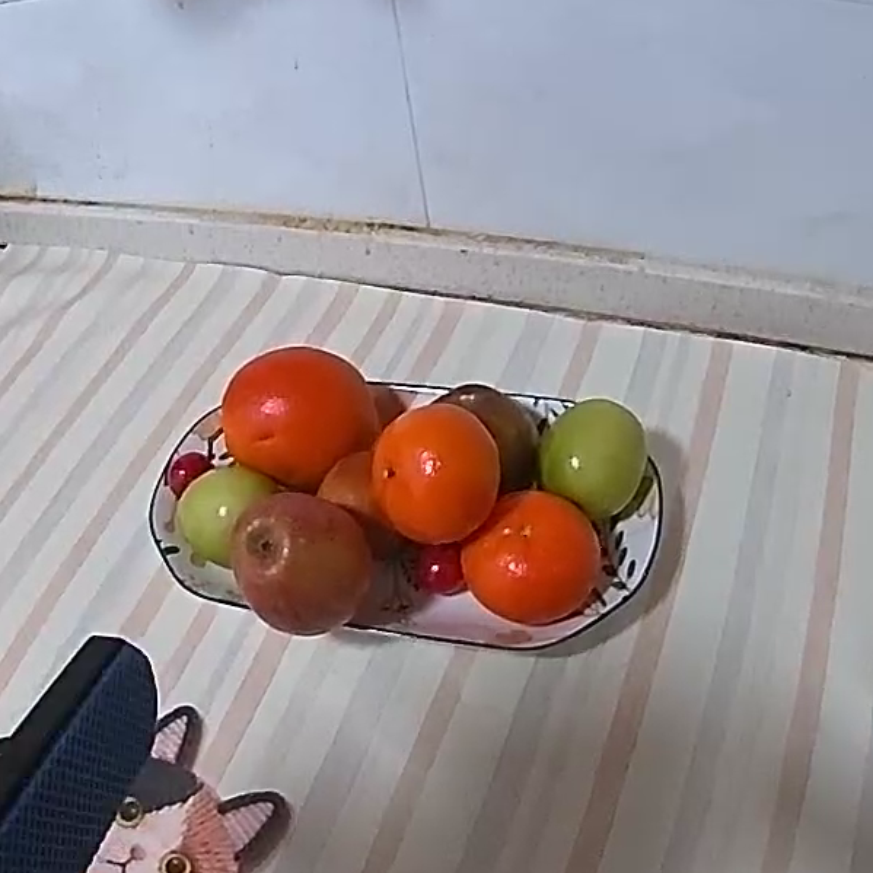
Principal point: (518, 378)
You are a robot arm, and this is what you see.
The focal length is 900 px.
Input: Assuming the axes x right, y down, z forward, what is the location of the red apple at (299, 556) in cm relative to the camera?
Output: (-9.2, 7.0, 37.3)
